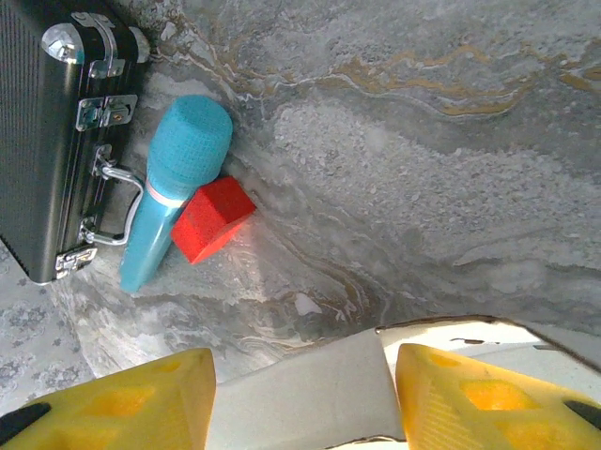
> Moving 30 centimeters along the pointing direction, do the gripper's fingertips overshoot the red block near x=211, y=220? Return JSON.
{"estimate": true}
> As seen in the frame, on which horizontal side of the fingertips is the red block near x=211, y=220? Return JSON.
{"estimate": "left"}
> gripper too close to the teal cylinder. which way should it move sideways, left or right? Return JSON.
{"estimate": "right"}
